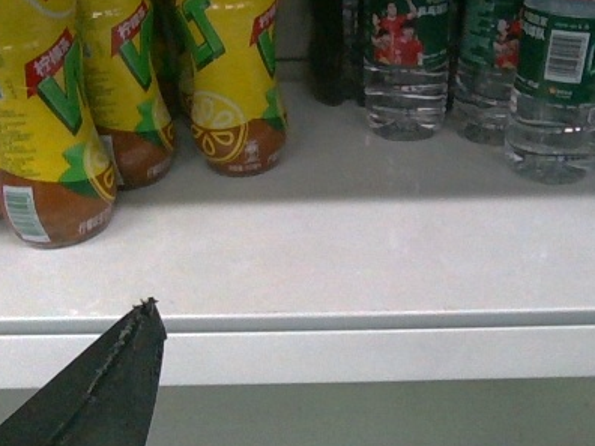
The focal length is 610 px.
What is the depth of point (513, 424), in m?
0.545
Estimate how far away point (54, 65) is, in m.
0.305
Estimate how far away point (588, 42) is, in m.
0.361
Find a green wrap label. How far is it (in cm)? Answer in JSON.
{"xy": [571, 54], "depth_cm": 36.7}
